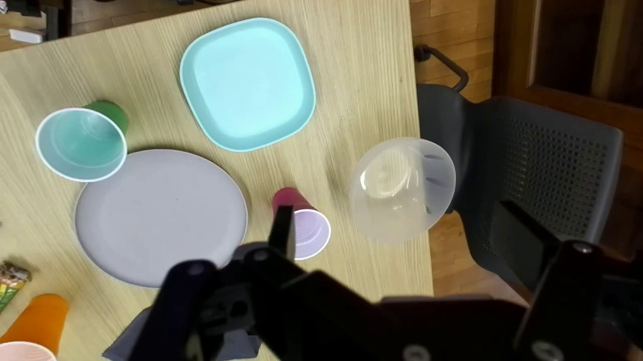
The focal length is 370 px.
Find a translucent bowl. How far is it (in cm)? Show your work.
Pixel: (402, 195)
Endpoints: (348, 190), (454, 190)
Size in the image = 454 - 348 = 106 px
Physical size ≈ 20.9 cm
Depth = focal length · physical size / size in the image = 370 · 20.9 / 106 = 73.0 cm
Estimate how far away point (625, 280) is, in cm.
11.0
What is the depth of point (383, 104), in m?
0.652
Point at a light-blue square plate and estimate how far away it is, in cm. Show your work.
Pixel: (248, 85)
Endpoints: (226, 25), (270, 144)
Size in the image = √((270 - 226)² + (144 - 25)²) = 127 px
Physical size ≈ 19.2 cm
Depth = focal length · physical size / size in the image = 370 · 19.2 / 127 = 55.9 cm
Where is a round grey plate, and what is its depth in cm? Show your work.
Pixel: (161, 215)
Endpoints: (79, 243), (238, 188)
Size in the image = √((238 - 79)² + (243 - 188)²) = 168 px
Physical size ≈ 26.9 cm
Depth = focal length · physical size / size in the image = 370 · 26.9 / 168 = 59.2 cm
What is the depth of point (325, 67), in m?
0.598
